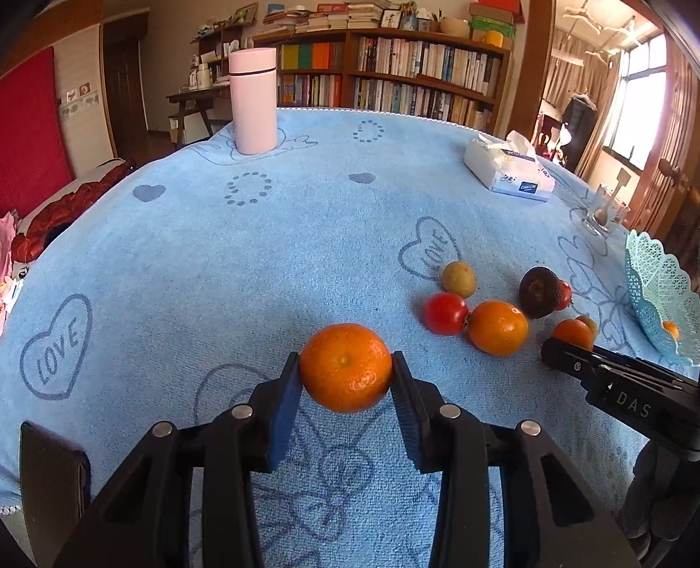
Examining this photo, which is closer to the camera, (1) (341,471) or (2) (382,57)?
(1) (341,471)

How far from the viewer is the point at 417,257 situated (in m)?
0.220

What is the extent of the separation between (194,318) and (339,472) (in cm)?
12.5

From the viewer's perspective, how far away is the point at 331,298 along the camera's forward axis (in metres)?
0.184

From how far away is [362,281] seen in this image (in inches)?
7.74

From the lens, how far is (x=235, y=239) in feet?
0.677

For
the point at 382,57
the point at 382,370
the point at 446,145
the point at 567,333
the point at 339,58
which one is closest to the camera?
the point at 382,370

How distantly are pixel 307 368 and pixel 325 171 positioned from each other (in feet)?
0.839

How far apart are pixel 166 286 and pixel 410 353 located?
0.168 meters

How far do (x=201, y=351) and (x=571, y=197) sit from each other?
0.594 meters

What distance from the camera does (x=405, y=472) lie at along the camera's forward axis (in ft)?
0.365

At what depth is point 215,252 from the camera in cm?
19.3

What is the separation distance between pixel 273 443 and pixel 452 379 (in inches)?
4.70

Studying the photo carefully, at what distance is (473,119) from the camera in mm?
1014

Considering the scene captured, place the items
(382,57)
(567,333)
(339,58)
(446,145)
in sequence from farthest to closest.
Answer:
(339,58)
(382,57)
(446,145)
(567,333)

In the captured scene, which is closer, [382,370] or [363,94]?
[382,370]

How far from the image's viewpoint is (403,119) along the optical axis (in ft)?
1.374

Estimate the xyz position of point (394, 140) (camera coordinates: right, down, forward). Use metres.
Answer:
(0.071, -0.228, 0.391)

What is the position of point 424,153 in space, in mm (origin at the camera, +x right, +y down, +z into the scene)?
(112, -197, 372)

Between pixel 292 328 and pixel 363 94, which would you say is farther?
pixel 363 94

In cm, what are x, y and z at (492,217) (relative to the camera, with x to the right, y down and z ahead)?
(15.9, -7.5, 27.2)

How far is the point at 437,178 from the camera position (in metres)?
0.321
